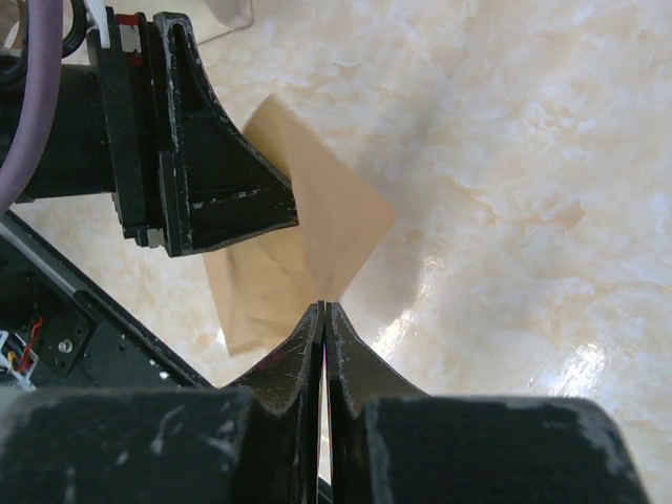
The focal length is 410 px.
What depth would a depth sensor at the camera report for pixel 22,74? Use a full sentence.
The estimated depth of pixel 22,74 from the camera is 156 mm.
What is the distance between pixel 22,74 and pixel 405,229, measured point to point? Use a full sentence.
The distance separating pixel 22,74 and pixel 405,229 is roughly 251 mm.
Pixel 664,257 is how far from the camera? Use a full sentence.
Measured from the camera, pixel 664,257 is 270 mm away.
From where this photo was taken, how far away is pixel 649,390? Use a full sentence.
The image puts pixel 649,390 at a depth of 268 mm.
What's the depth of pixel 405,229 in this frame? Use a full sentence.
Pixel 405,229 appears at a camera distance of 328 mm.
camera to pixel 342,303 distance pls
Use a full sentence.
The distance between the lens and pixel 342,303 is 342 mm.
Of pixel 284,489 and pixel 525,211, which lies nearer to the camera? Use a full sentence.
Of pixel 525,211 and pixel 284,489, the one nearer the lens is pixel 284,489.
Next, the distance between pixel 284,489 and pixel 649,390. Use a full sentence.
Between pixel 284,489 and pixel 649,390, the distance is 311 mm.
